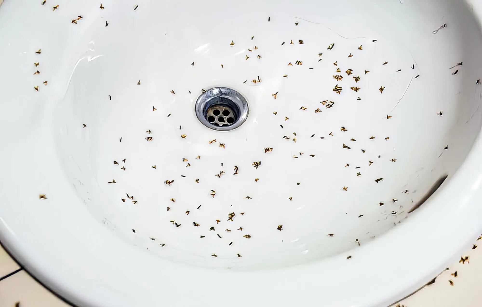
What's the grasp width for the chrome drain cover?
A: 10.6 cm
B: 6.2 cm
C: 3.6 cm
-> B
